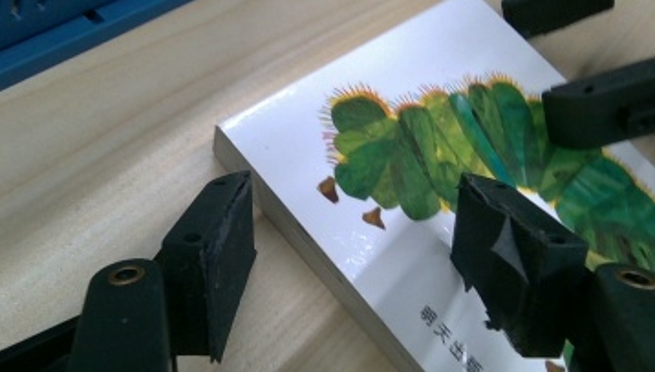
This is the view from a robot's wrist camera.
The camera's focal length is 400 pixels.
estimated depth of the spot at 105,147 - 10.8 cm
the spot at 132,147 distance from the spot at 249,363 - 6.6 cm
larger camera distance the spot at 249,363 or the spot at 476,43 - The spot at 476,43
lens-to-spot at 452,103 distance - 13.2 cm
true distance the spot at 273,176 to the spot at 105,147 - 4.8 cm
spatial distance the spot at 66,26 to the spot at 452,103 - 12.1 cm
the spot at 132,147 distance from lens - 11.0 cm
